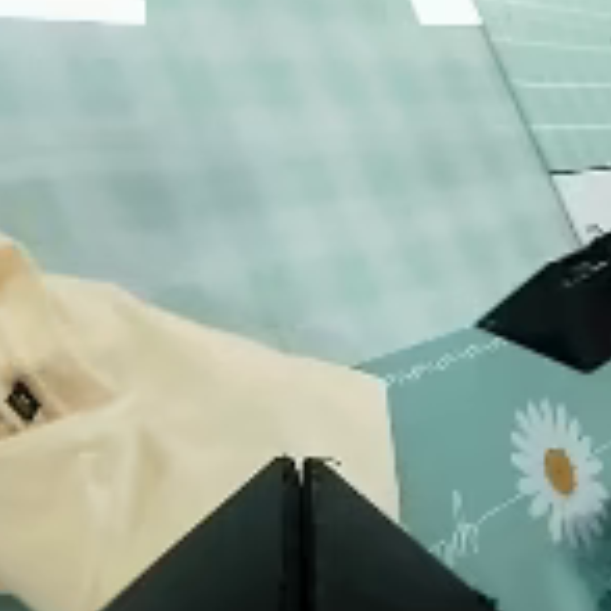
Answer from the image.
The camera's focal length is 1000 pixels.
Prompt: Depth comparison between the spot at (488, 347) and the spot at (93, 60): which is farther?
Response: The spot at (488, 347) is more distant.

Prompt: does the spot at (122, 372) sit closer to the lens than the spot at (392, 234) does
True or false?
Response: True.

Prompt: Please report the distance between the lens and the spot at (147, 342). Roughly is fine.
Response: Approximately 52 centimetres.

Prompt: How far off is the spot at (434, 272) from whoever took this picture? Roughly is fine.
Response: Around 76 centimetres.

Prompt: How far away does the spot at (525, 446) sit from the point where this was shot? Roughly is fine.
Response: The spot at (525, 446) sits about 77 centimetres away.

Prompt: How far apart, point to point, are the spot at (434, 272) and the spot at (122, 372)? Roughly is fine.
Response: About 33 centimetres, straight-line.

